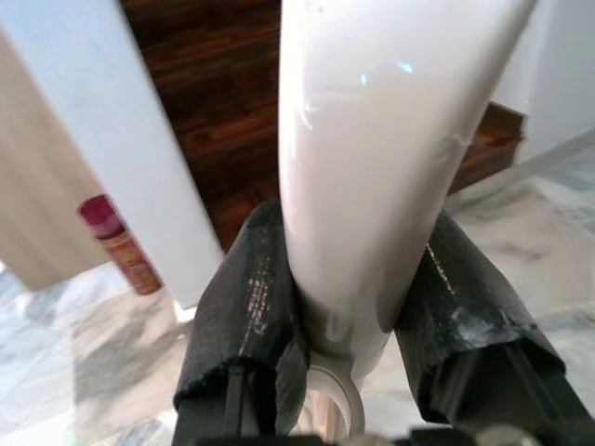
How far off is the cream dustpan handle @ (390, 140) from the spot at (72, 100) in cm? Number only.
65.4
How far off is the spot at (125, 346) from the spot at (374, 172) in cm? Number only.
108.4
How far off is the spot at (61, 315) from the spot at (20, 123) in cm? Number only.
55.5
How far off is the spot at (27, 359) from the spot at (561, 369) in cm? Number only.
126.7
